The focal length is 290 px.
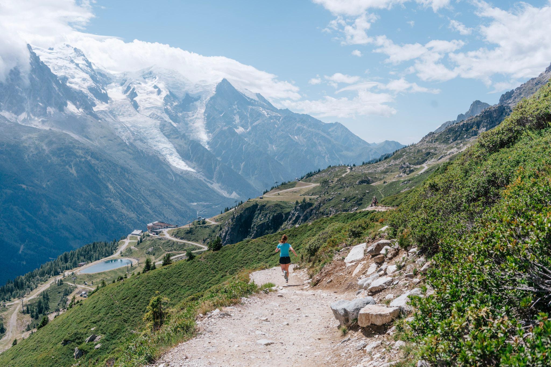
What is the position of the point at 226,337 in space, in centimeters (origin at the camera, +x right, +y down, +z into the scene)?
(-206, 646, 1235)

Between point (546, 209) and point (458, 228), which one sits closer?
point (546, 209)

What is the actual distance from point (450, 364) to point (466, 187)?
12.6m

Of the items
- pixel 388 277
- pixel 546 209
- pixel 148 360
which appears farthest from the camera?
pixel 388 277

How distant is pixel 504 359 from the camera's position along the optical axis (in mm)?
4414

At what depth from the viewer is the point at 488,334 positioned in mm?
5062

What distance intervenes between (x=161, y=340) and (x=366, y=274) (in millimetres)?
11691

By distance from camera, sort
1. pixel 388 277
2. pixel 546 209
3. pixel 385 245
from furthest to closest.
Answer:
pixel 385 245
pixel 388 277
pixel 546 209

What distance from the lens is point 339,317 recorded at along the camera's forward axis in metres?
11.8

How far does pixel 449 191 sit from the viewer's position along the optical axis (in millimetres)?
17422

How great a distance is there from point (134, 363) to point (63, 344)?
55.6 m

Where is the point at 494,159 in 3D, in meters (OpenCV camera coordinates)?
(13.65, -1.49, 18.28)

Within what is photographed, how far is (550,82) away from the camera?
93.7ft

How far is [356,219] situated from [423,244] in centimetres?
2785

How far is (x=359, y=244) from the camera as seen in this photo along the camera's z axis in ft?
79.2

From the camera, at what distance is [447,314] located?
6.34 m

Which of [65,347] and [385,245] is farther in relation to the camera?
[65,347]

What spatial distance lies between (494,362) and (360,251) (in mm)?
17697

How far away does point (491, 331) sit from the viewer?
5152 millimetres

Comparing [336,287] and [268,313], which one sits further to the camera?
[336,287]

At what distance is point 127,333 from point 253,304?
43.7 metres

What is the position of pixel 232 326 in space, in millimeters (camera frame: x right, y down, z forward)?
(-1962, 6598, 13523)

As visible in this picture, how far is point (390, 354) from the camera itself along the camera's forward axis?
319 inches
